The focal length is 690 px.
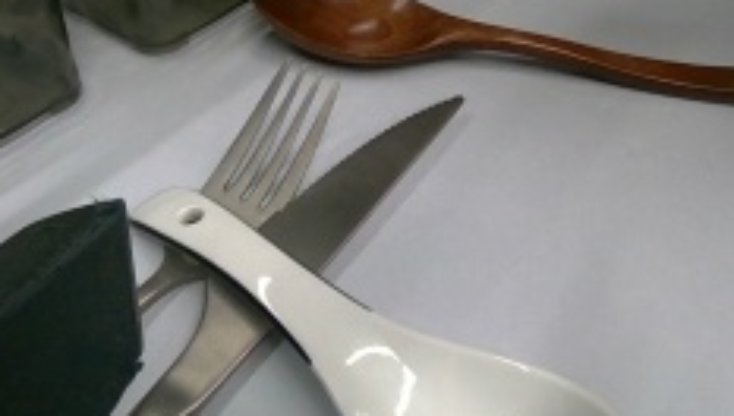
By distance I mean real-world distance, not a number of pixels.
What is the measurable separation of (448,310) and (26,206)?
11.3cm

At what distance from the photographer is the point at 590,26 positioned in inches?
10.15

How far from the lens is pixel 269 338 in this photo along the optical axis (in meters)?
0.16

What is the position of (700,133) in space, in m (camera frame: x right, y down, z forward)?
(0.110, -0.024, 0.219)

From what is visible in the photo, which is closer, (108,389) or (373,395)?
(108,389)

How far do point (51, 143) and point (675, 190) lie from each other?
0.601ft

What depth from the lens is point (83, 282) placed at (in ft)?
0.24

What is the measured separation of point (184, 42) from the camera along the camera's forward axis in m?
0.23

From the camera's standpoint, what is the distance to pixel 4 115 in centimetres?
19.3

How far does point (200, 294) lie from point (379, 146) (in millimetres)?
67

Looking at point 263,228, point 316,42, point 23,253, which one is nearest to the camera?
point 23,253

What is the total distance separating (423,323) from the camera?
0.544 feet

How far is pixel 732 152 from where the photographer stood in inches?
8.40

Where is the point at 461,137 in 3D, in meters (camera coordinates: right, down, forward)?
(0.030, -0.022, 0.210)

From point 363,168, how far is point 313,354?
6.4cm

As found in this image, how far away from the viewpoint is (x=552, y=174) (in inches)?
7.96

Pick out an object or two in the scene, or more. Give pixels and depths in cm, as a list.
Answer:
- brown wooden spoon (496,39): 22.8 cm
- white ceramic spoon (433,408): 14.0 cm
- steel fork (266,140): 20.3 cm
- steel knife (354,193): 18.7 cm

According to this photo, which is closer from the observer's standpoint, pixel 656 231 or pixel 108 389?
pixel 108 389
